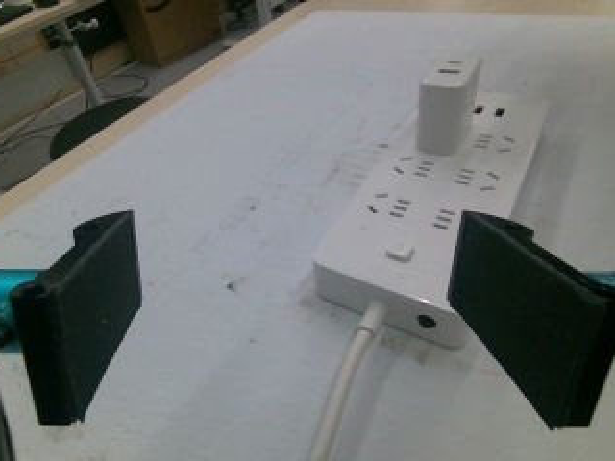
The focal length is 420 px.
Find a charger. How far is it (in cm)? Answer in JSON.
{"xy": [448, 104], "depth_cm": 25.7}
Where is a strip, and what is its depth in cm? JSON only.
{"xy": [437, 221], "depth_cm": 23.7}
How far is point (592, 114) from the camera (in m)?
0.329
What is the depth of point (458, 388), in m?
0.197
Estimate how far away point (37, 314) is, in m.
0.066
